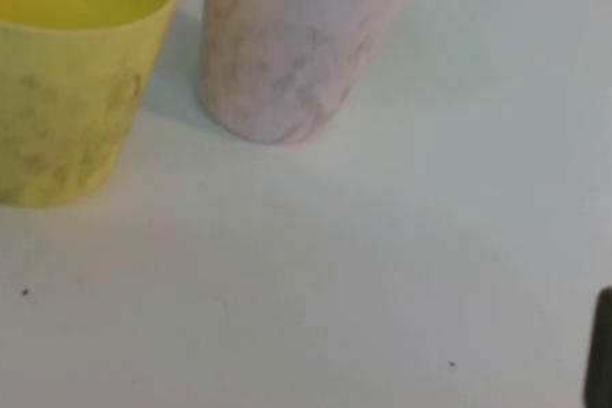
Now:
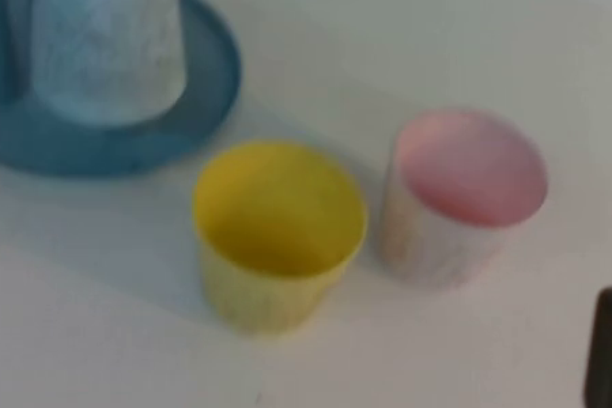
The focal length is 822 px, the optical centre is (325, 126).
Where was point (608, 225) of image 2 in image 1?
[475, 74]
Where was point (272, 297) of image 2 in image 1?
[40, 74]
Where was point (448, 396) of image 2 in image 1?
[305, 254]
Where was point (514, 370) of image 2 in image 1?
[386, 222]
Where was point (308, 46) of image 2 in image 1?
out of view
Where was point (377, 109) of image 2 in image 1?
out of view
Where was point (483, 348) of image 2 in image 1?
[346, 199]
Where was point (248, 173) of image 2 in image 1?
out of view
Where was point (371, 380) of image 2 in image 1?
[201, 239]
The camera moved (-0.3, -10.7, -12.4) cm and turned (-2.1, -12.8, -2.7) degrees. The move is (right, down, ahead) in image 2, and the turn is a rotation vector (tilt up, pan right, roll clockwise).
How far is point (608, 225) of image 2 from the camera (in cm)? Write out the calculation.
Same point in image 1: (475, 74)
Lens distortion: small
Without the rotation = (475, 74) rotated by (2.1, 12.8, 2.7) degrees = (680, 51)
Shift in y = 51 − 225 = -174 px
Pixels from centre = 51 − 126 = -75 px
Depth = (focal length × move down − pixels from centre × move ahead) / shift = (822 × (-10.7) − (-75) × (-12.4)) / (-174) = (-8795.4 − 930) / (-174) = -9725.4 / (-174) = 55.9 cm
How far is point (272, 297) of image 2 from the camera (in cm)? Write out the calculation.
Same point in image 1: (40, 74)
Lens distortion: small
Without the rotation = (40, 74) rotated by (2.1, 12.8, 2.7) degrees = (237, 38)
Shift in y = 38 − 297 = -259 px
Pixels from centre = 38 − 126 = -88 px
Depth = (focal length × move down − pixels from centre × move ahead) / shift = (822 × (-10.7) − (-88) × (-12.4)) / (-259) = (-8795.4 − 1091.2) / (-259) = -9886.6 / (-259) = 38.2 cm
